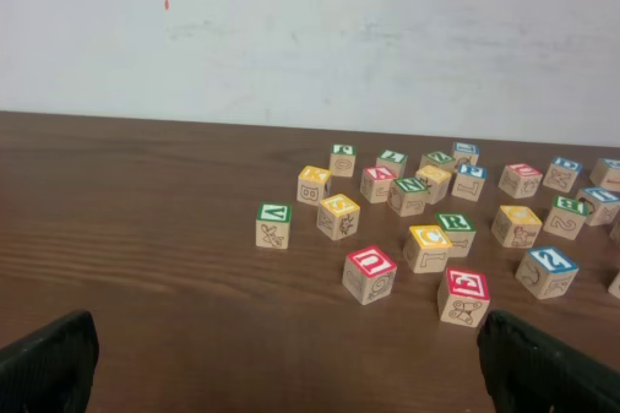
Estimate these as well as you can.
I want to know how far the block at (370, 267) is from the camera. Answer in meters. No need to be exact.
0.31 m
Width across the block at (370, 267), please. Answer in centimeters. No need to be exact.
4 cm
